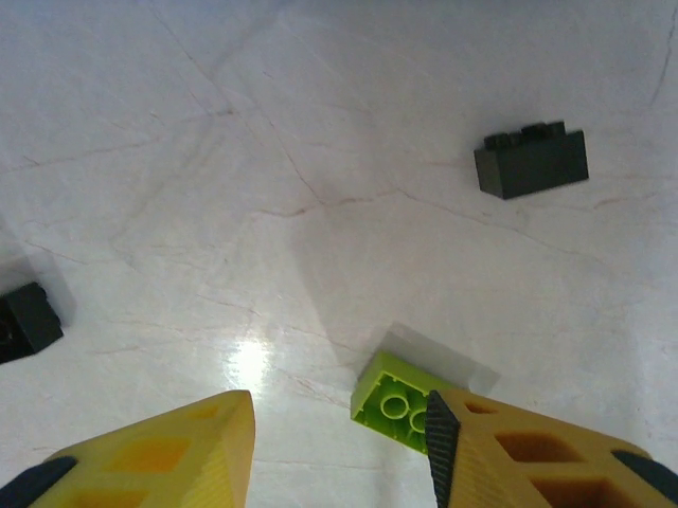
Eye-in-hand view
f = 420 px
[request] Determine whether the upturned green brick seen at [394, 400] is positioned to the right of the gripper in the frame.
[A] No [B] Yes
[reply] [B]
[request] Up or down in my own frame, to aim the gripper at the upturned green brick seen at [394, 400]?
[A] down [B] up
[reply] [A]
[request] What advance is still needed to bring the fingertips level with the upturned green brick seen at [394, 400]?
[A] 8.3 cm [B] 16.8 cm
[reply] [A]
